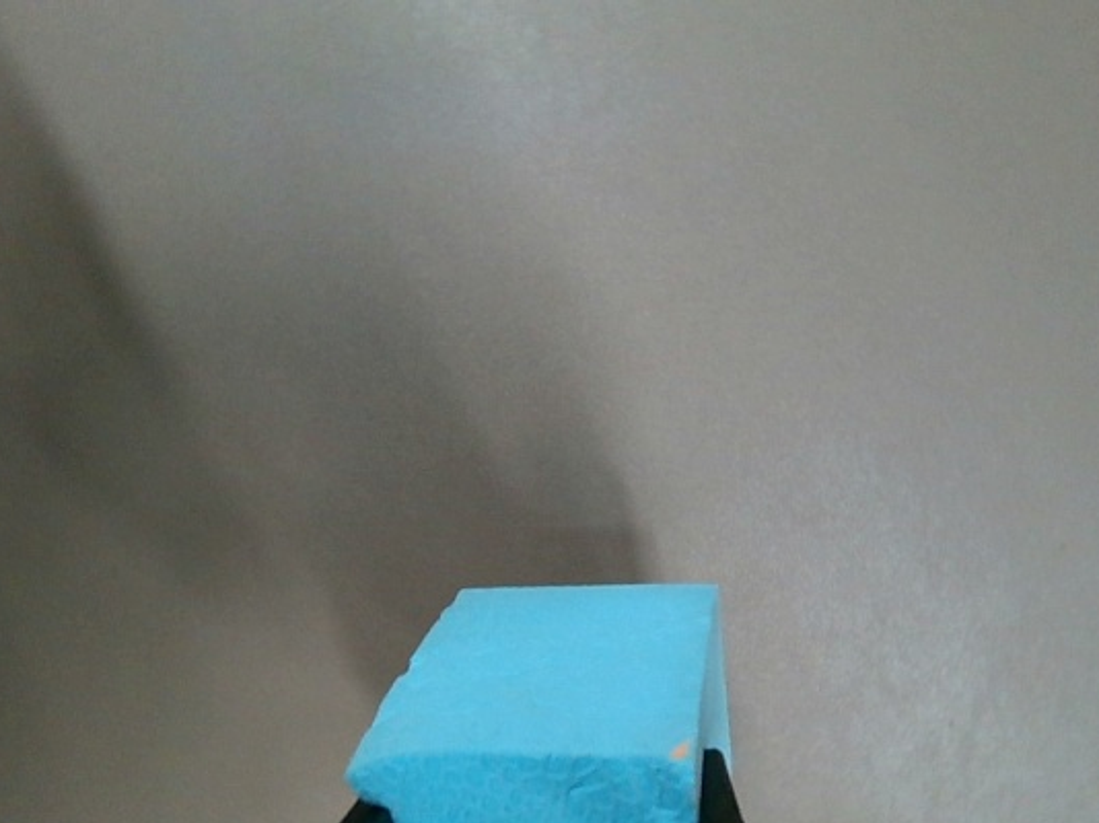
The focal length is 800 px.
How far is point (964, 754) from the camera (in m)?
0.219
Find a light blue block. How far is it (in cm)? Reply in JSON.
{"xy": [542, 735], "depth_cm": 12.9}
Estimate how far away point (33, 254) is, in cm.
22.2
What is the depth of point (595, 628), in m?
0.159
